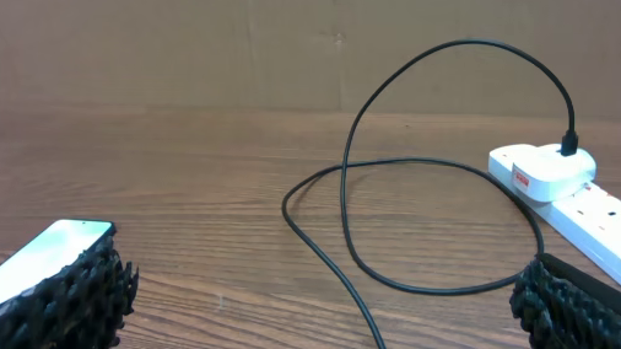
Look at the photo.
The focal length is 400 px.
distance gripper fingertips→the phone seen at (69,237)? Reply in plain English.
The straight-line distance between the gripper tips and the phone seen at (69,237) is 411 mm.
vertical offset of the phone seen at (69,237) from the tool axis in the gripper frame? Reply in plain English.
The up/down move of the end effector in its own frame that lines it up with the phone seen at (69,237) is 197 mm down.
